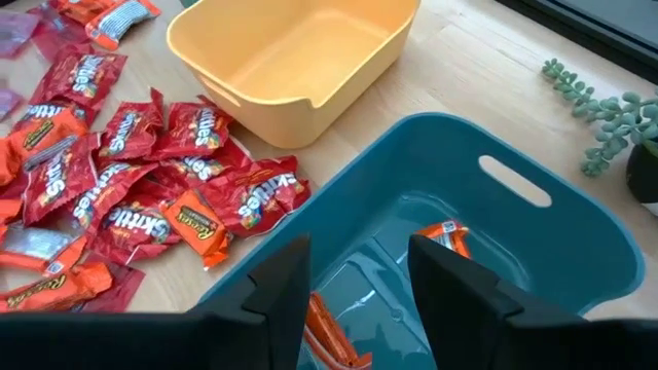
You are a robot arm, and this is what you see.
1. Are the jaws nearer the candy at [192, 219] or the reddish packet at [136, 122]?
the candy
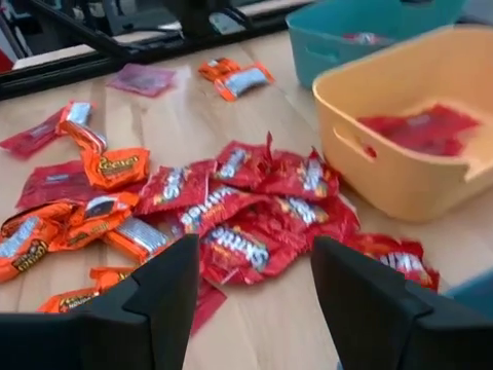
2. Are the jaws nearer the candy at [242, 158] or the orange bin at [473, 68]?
the candy
